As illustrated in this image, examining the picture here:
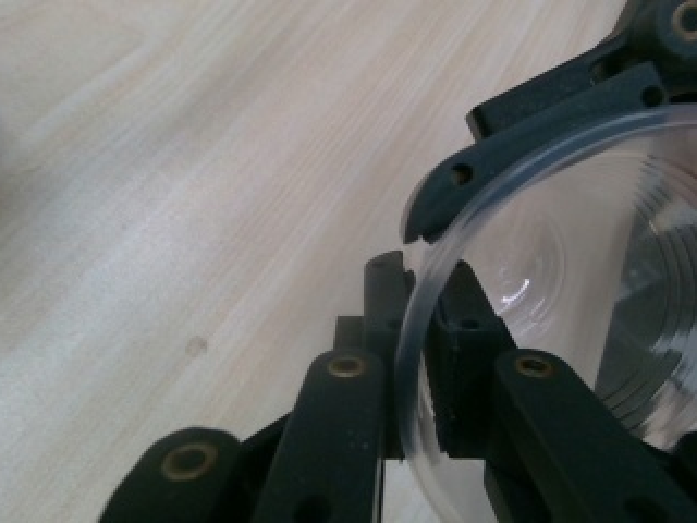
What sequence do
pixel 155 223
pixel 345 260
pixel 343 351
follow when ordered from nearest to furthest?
pixel 343 351 → pixel 155 223 → pixel 345 260

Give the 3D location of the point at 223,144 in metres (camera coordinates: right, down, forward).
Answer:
(-0.045, -0.042, 0.172)

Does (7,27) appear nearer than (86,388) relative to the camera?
No

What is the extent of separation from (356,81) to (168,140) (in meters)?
0.086

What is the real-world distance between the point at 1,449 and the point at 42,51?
0.122 metres

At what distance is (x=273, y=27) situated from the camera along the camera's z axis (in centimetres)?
19.9

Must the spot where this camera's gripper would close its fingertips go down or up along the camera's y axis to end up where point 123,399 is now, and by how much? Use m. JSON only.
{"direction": "down", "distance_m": 0.031}

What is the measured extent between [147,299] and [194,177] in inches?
1.78

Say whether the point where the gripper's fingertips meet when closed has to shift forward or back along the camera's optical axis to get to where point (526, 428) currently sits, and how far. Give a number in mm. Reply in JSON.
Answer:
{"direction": "back", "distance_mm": 55}

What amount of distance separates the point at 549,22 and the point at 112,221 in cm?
27.6

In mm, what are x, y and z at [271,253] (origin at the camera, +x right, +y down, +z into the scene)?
(-27, -3, 166)

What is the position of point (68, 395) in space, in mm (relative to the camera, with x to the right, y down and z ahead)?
(-76, 36, 131)

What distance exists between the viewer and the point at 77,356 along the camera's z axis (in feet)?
0.441

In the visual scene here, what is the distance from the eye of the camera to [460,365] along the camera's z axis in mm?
74

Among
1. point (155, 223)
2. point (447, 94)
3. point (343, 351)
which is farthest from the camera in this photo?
point (447, 94)

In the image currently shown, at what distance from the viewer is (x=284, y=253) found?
0.168 m

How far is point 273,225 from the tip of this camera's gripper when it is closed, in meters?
0.073

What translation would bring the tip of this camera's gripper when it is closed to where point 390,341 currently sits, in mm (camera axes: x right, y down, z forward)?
(-7, 6, -33)

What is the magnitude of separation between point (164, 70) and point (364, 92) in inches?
3.20

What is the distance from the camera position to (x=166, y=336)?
0.475ft

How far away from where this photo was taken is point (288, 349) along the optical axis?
0.519 feet

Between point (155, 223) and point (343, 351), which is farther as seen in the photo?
point (155, 223)

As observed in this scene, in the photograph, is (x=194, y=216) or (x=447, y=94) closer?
(x=194, y=216)

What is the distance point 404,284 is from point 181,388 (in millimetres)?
83

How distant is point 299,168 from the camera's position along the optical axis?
182 mm

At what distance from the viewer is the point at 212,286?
15.5 centimetres

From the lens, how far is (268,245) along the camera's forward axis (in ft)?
0.549
